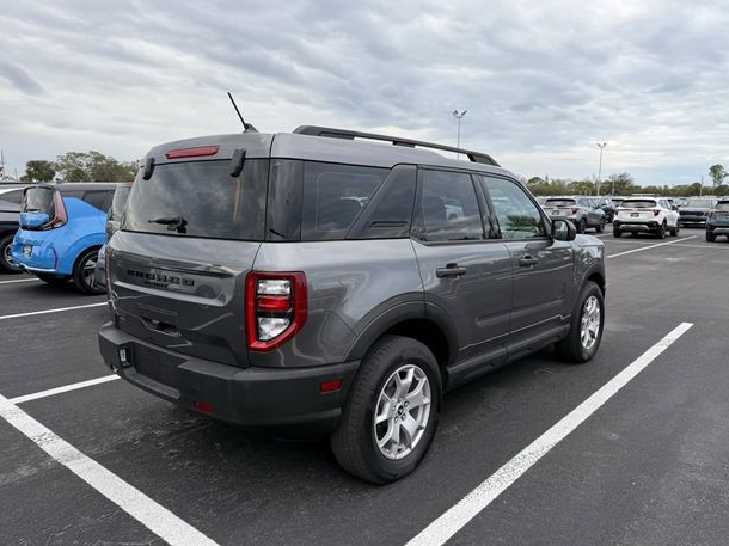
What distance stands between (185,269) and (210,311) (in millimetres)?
285

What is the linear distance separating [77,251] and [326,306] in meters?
6.90

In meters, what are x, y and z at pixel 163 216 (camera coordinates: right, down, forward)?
(-1.15, -0.32, 3.08)

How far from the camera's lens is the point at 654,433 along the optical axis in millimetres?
3591

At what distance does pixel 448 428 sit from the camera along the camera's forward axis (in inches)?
143

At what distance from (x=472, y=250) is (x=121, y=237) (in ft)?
7.22

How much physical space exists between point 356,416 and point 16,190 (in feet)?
37.1

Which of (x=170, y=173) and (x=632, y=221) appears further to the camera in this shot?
(x=632, y=221)

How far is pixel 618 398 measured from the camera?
423 centimetres

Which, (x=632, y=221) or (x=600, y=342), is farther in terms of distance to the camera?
(x=632, y=221)

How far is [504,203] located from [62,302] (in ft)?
21.7

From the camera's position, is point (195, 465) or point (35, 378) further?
point (35, 378)

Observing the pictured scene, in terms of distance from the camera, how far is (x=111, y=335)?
3278 mm

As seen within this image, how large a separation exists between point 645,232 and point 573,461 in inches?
873

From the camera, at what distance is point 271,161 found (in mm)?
2620

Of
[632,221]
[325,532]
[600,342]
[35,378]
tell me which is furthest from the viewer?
[632,221]

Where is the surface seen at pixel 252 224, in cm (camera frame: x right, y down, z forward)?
(-54, -24, 259)

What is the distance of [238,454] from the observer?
3250mm

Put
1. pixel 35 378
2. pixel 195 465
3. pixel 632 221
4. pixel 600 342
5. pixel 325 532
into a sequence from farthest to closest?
pixel 632 221 → pixel 600 342 → pixel 35 378 → pixel 195 465 → pixel 325 532

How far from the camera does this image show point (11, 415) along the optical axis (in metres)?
3.82

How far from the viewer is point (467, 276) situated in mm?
3364

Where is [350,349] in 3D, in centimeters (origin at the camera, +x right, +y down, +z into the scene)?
(-7, 37, 263)

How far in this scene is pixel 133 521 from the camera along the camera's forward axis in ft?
8.49
